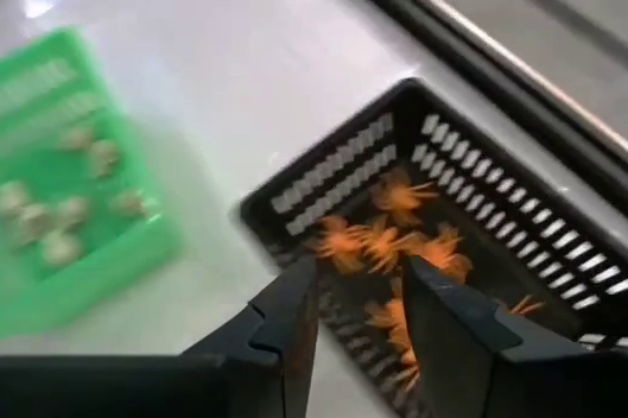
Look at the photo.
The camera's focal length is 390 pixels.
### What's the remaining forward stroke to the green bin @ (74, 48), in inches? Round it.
Around 6 inches forward.

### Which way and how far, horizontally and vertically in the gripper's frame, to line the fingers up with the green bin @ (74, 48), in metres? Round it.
Move 0.16 metres left and 0.07 metres up.

